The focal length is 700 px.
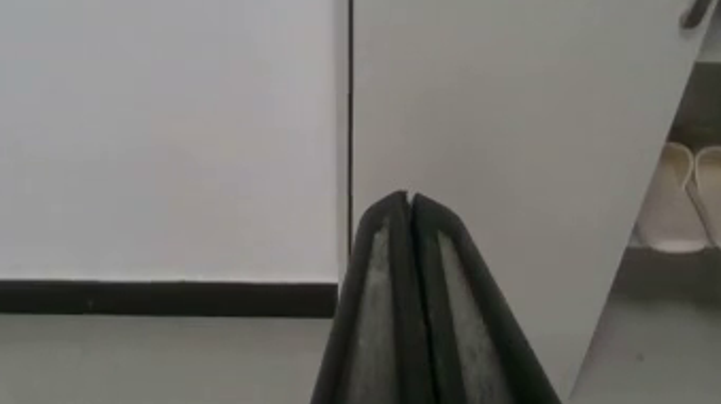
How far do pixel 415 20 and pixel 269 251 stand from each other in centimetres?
53.9

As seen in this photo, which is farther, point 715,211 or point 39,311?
point 39,311

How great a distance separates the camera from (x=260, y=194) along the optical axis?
0.854 m

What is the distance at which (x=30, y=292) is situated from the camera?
946 mm

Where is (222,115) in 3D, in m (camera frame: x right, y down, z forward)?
(-0.154, -0.095, 0.782)

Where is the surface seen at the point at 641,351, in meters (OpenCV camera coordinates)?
(0.320, 0.172, 0.792)

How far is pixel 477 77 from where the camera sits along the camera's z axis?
0.457 metres

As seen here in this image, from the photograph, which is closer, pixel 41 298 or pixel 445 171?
pixel 445 171

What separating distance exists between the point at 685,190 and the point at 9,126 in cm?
72.5

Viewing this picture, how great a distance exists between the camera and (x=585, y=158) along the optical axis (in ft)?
1.656

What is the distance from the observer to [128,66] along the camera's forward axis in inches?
29.26

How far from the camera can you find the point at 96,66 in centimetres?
74.3

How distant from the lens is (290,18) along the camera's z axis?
2.335 ft

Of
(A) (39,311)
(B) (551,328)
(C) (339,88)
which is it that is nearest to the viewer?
(C) (339,88)

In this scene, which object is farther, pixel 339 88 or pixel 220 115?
pixel 220 115

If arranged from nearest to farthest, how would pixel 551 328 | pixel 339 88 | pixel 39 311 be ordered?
pixel 339 88 < pixel 551 328 < pixel 39 311

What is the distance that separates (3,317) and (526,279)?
761mm

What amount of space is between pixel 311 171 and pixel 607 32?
451mm

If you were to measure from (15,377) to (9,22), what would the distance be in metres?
0.464

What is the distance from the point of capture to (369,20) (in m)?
0.425

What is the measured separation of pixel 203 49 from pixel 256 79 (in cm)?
6.2

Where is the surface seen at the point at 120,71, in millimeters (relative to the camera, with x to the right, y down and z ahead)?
(-255, -138, 747)

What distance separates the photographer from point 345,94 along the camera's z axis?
1.491ft
